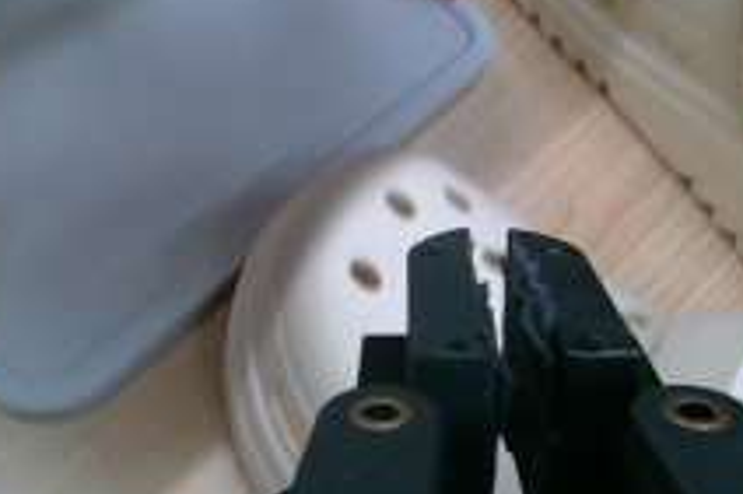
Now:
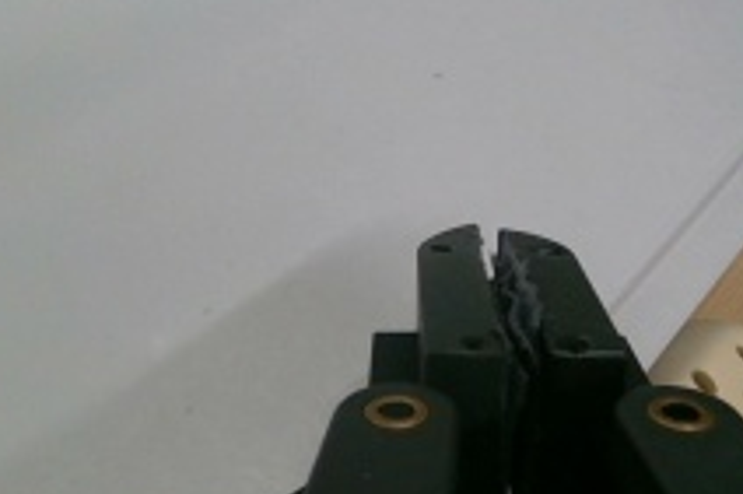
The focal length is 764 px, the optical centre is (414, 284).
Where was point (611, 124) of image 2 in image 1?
out of view
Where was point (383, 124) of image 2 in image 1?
out of view
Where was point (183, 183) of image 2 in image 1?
out of view
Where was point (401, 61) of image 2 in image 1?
out of view
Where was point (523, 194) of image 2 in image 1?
out of view
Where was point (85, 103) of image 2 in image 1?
out of view
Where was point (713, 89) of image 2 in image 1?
out of view
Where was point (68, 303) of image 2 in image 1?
out of view
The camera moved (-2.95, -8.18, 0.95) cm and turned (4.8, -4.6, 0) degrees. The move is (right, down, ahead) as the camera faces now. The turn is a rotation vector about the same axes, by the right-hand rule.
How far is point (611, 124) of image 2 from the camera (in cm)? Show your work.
In image 1: out of view, so can't triangulate
Estimated depth ≈ 13.9 cm
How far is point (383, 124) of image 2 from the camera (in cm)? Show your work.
In image 1: out of view, so can't triangulate
Estimated depth ≈ 12.9 cm
